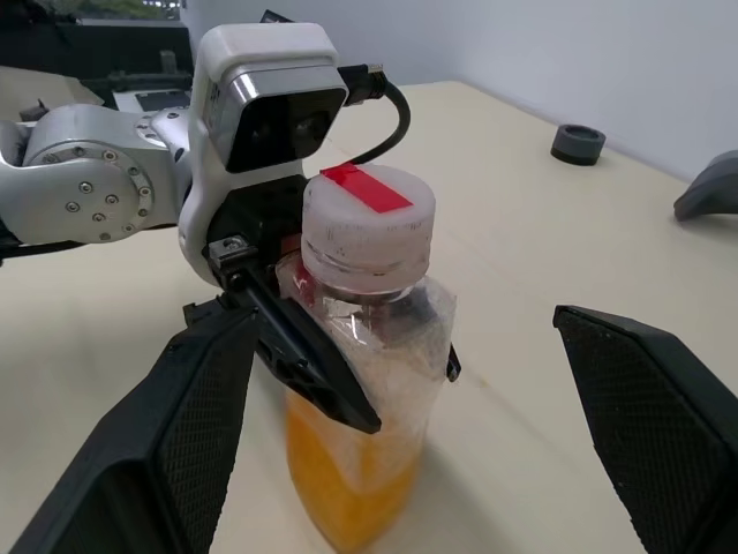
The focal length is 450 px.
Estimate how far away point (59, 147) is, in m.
0.214
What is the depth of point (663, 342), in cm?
7.5
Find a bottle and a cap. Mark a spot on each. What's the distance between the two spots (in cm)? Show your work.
Bottle: pixel (358, 277), depth ~ 13.9 cm
Cap: pixel (367, 214), depth ~ 13.4 cm
Gap across the image ~ 1.9 cm
Depth gap = 13.9 - 13.4 = 0.5 cm
Straight-line distance = sqrt(gap across the image**2 + depth gap**2) = sqrt(1.9**2 + 0.5**2) = 2.0 cm
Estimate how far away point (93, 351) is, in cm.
29.7
